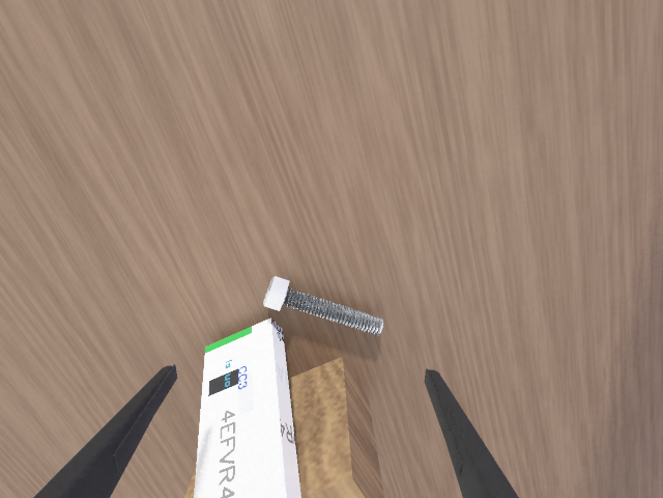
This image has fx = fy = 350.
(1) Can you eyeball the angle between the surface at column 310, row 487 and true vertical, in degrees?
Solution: 0 deg
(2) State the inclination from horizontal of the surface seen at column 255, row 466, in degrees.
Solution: 67 deg
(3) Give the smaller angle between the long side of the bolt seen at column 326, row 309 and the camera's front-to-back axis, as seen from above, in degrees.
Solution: 65 deg
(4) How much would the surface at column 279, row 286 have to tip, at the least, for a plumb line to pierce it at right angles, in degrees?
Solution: 60 deg
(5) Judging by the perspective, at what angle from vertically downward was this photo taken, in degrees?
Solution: 21 deg
